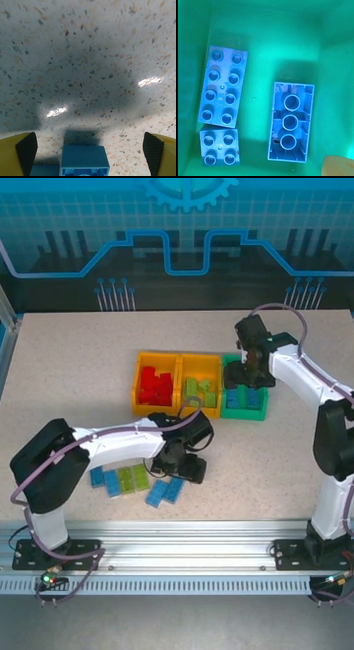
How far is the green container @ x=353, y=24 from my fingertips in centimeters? 10.2 centimeters.
